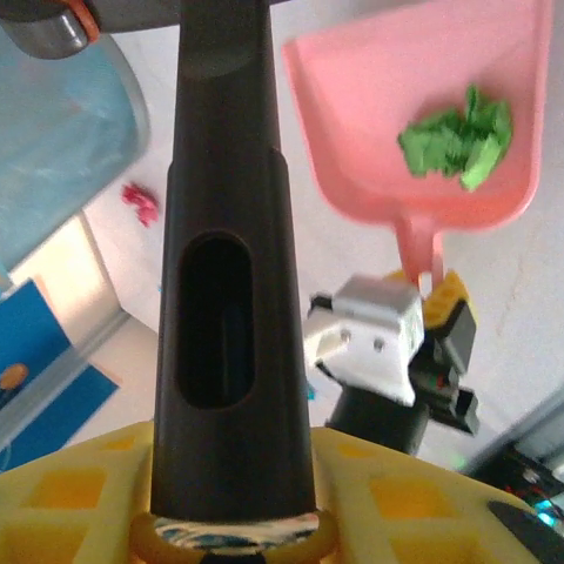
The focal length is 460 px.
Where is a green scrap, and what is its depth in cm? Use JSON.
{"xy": [451, 143], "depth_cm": 26.4}
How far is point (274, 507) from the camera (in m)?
0.062
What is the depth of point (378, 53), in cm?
28.4
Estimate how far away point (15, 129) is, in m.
0.397
